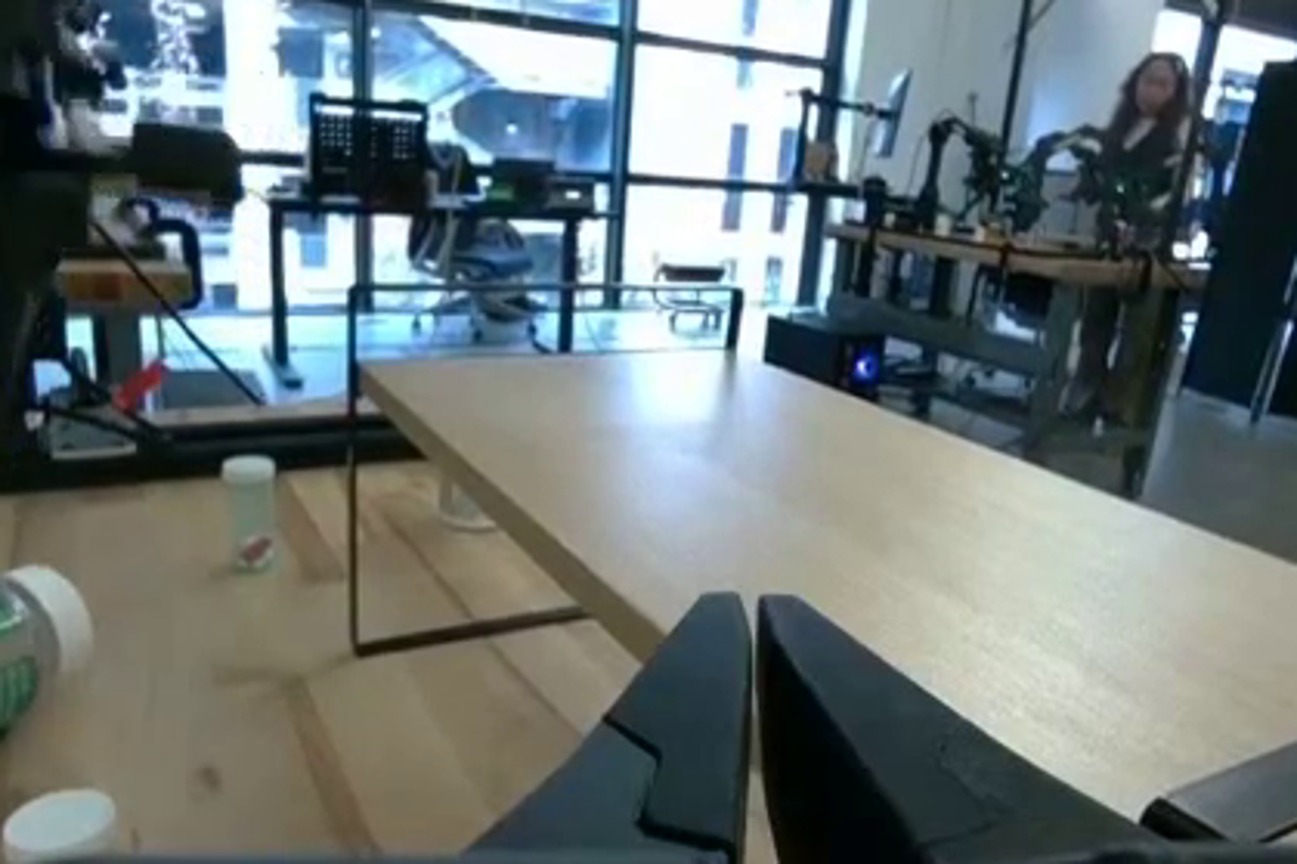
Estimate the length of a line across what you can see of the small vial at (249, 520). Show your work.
Real size ≈ 6.6 cm
Opposite edges: (249, 456), (249, 571)
Apparent size = 571 − 456 = 115 px
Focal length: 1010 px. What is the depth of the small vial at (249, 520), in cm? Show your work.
Depth = focal length × real size / apparent size = 1010 × 6.6 / 115 = 58.0 cm
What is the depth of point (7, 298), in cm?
38.0
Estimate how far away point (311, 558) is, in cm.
58.6
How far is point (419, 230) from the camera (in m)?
4.18
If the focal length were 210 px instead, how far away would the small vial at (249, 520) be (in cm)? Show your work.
Depth = focal length × real size / apparent size = 210 × 6.6 / 115 = 12.1 cm
